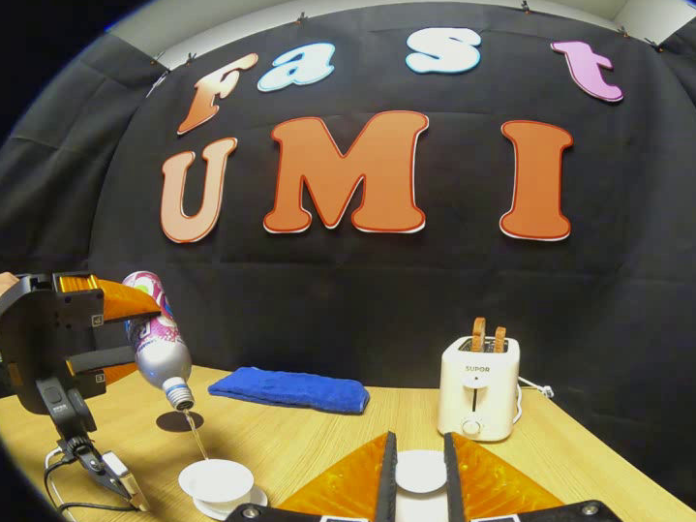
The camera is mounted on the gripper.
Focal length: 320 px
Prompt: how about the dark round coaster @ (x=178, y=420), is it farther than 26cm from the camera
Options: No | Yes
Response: Yes

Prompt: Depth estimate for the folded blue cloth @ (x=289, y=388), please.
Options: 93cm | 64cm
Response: 64cm

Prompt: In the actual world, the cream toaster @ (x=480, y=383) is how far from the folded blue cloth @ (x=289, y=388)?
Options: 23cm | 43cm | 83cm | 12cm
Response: 43cm

